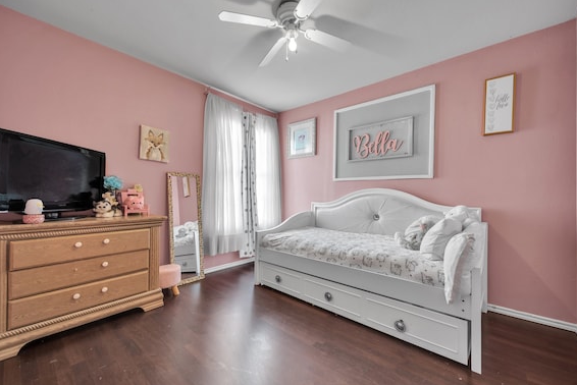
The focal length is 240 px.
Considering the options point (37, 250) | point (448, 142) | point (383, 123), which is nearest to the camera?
point (37, 250)

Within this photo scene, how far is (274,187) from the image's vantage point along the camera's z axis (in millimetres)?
3792

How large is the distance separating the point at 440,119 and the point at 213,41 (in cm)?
229

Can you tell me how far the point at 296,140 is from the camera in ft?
12.2

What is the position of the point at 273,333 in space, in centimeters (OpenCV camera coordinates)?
(-10, 102, 173)

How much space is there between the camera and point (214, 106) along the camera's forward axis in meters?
3.10

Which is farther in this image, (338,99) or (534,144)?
(338,99)

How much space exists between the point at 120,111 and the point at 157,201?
94cm

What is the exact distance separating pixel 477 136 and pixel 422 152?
0.48 metres

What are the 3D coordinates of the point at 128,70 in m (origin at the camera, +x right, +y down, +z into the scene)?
(-1.56, -1.20, 2.48)

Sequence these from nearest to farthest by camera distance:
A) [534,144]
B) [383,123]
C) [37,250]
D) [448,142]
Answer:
[37,250]
[534,144]
[448,142]
[383,123]

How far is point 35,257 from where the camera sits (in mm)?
1602

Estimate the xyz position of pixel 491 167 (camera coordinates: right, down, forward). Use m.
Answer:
(1.82, -0.22, 2.09)

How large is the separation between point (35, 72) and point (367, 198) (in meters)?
3.20

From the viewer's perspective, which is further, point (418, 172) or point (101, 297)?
point (418, 172)

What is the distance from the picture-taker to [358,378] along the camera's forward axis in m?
1.28

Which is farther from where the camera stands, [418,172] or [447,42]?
[418,172]

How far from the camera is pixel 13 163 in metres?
1.68

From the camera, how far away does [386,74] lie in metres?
2.70

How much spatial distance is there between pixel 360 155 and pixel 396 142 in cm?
45

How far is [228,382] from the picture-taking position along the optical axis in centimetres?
127

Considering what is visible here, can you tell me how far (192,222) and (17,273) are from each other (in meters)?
1.47

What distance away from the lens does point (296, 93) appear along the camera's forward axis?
10.6 feet
